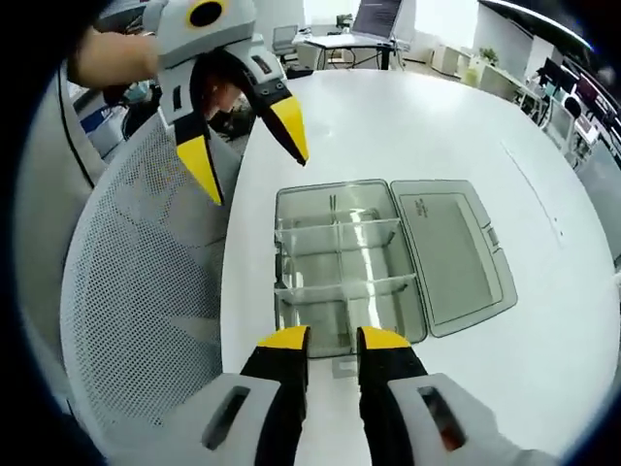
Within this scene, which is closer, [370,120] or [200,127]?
[200,127]

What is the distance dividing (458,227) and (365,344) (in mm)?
192

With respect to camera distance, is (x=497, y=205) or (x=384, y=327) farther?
(x=497, y=205)

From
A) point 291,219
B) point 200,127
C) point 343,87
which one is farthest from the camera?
point 343,87

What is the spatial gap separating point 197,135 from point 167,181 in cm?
15.8

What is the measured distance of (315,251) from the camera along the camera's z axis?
8.59 inches

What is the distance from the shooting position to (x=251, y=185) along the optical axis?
0.28 meters

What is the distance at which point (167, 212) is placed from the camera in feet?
0.65

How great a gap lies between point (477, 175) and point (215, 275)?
1.435ft

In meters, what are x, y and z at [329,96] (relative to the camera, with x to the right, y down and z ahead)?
(0.008, -0.341, 0.416)

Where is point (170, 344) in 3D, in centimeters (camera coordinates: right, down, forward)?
(-16.9, 11.7, 15.0)

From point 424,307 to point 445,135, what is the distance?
35.8 centimetres

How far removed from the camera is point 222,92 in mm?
130

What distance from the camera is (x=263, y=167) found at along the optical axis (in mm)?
298

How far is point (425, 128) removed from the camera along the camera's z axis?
0.34m

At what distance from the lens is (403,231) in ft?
0.59

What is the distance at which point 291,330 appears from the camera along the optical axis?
3.96 inches
